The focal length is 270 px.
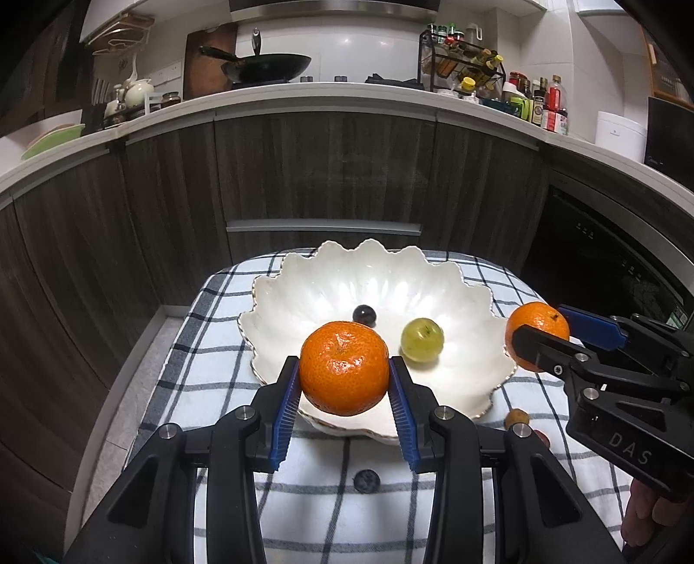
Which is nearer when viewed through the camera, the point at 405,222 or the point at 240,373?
the point at 240,373

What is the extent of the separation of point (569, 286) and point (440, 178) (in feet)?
1.612

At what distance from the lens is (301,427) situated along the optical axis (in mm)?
225

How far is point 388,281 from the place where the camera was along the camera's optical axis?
38.0cm

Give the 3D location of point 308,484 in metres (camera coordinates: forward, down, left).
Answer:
(0.181, 0.158, 0.029)

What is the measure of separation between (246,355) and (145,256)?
832 mm

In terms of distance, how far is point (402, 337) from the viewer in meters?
0.275

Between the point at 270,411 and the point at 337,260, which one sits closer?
the point at 270,411

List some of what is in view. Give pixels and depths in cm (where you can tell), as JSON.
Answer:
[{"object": "white scalloped bowl", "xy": [303, 300], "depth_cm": 33.7}, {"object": "blueberry", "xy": [367, 482], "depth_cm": 17.5}, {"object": "green grape", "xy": [421, 339], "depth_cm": 26.1}, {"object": "oven", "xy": [607, 269]}, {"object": "mandarin", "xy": [344, 367], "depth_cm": 10.5}]

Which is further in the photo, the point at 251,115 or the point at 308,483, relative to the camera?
the point at 251,115

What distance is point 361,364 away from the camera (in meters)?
0.106

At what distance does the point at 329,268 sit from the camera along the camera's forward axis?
0.365m

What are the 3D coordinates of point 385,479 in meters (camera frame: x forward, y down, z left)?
(0.186, 0.157, -0.036)

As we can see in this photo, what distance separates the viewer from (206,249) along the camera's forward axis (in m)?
0.790

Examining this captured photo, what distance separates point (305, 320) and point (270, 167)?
0.519m

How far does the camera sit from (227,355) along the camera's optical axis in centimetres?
28.4

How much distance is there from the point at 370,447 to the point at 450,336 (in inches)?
6.79

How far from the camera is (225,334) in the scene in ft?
1.019
